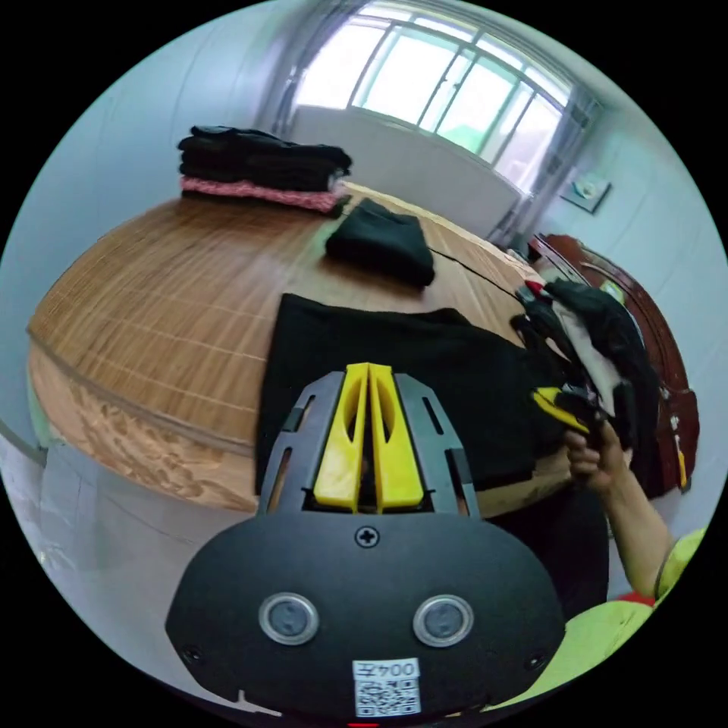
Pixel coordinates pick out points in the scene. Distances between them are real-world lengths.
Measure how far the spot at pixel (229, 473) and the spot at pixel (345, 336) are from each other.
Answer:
28.5 centimetres
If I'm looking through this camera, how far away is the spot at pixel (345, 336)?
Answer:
37.4 centimetres
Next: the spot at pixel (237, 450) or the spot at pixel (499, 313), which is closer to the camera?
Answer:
the spot at pixel (237, 450)
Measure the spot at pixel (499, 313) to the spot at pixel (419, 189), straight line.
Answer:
265.4 centimetres
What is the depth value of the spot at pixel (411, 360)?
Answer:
40.1 centimetres
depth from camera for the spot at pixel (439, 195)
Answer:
226.6 centimetres
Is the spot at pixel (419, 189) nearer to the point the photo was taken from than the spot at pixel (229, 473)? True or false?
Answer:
false
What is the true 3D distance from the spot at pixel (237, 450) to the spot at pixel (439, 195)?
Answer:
345.3 centimetres
